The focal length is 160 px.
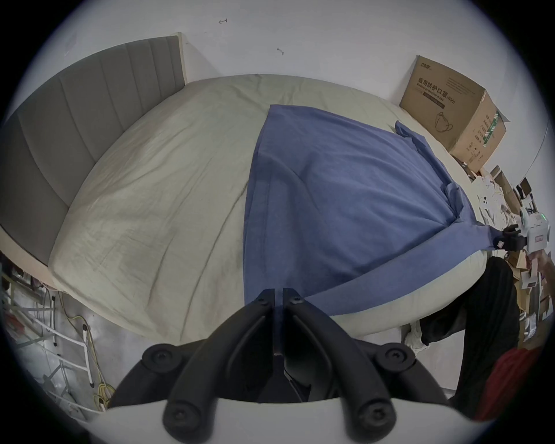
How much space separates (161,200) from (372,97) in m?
1.143

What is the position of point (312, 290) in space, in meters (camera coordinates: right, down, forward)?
(0.035, 0.069, 0.156)

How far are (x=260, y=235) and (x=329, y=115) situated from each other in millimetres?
370

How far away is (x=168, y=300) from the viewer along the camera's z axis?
0.136 metres

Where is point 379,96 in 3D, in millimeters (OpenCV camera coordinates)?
(728, -897, 790)

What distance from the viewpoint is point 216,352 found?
0.151 ft

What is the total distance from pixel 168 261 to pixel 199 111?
429mm

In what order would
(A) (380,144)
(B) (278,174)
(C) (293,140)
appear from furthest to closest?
(A) (380,144)
(C) (293,140)
(B) (278,174)

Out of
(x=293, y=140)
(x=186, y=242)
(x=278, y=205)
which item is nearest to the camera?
(x=186, y=242)

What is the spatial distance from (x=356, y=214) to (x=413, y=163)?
0.289 meters

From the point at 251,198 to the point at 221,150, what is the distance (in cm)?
12.7

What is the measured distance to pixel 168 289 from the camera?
0.142m

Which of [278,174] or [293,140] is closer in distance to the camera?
[278,174]

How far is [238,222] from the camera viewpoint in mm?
191

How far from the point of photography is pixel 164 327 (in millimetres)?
119

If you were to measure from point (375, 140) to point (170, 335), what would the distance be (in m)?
0.512

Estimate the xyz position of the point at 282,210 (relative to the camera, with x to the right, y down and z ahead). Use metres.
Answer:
(0.006, -0.014, 0.200)

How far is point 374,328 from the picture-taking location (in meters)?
0.135

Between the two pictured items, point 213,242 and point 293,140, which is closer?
point 213,242

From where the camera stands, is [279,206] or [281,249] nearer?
[281,249]

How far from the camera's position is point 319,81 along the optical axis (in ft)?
2.344

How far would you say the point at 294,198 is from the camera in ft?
0.688

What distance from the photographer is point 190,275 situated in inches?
6.06
